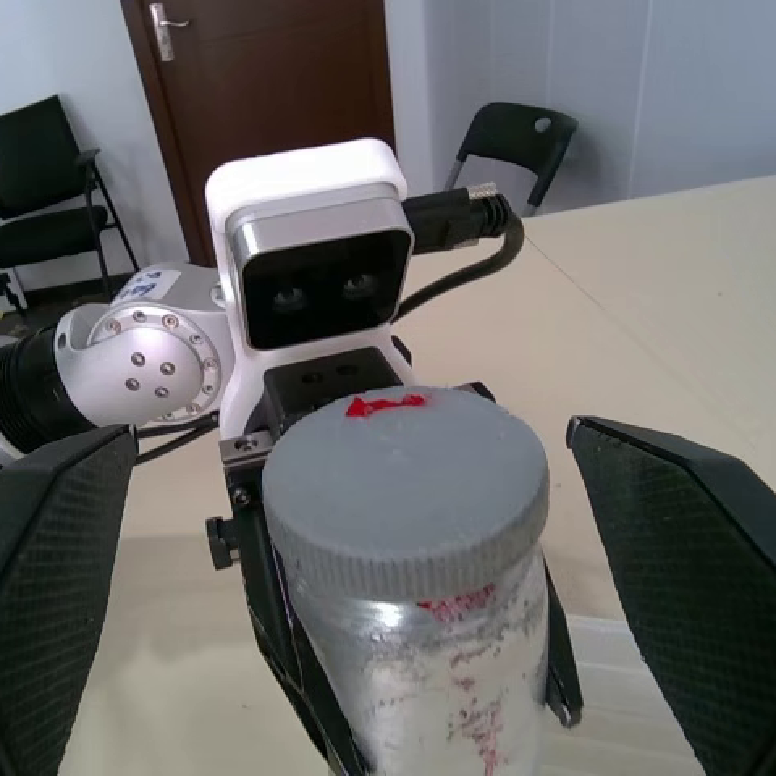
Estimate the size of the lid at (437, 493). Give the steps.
True size ≈ 4.2 cm
Opposite edges: (264, 493), (547, 493)
Size in the image = 547 - 264 = 283 px
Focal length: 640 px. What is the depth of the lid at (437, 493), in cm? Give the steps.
Depth = focal length * true size / size in the image = 640 * 4.2 / 283 = 9.5 cm
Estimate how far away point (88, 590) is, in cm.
8.0
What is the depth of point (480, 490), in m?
0.092
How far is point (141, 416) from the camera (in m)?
0.268
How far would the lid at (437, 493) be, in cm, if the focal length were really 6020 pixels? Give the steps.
Depth = focal length * true size / size in the image = 6020 * 4.2 / 283 = 89.3 cm
